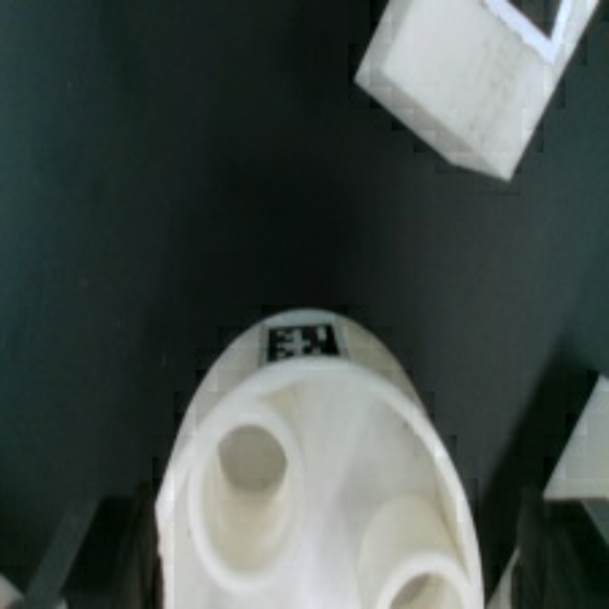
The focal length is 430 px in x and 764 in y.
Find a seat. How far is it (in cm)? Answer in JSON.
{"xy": [314, 468], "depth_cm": 14.0}
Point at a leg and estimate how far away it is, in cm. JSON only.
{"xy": [463, 82], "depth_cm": 10.1}
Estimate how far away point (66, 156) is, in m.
0.129
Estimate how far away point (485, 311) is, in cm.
14.7
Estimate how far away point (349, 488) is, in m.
0.142
